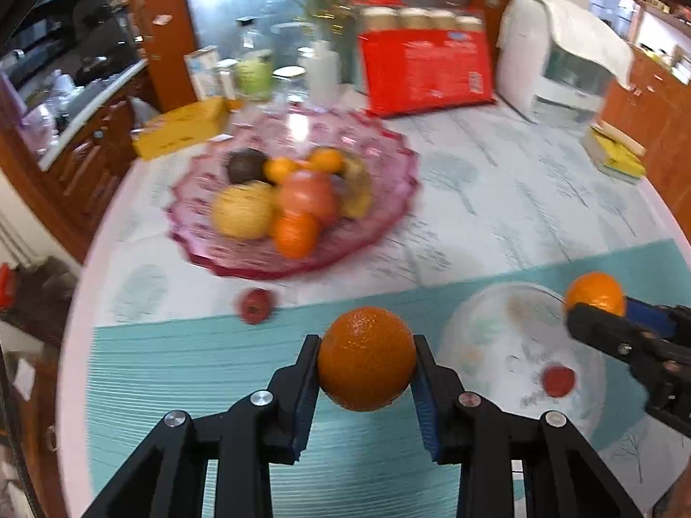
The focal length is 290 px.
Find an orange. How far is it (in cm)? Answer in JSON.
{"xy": [366, 358], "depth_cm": 9.4}
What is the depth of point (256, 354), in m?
0.26
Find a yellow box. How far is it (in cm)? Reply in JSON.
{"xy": [199, 121], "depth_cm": 41.6}
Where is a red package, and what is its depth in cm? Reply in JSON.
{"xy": [416, 70], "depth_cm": 40.0}
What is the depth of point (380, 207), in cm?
29.8
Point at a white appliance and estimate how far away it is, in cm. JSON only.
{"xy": [559, 59], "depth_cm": 35.0}
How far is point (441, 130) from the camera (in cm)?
44.9
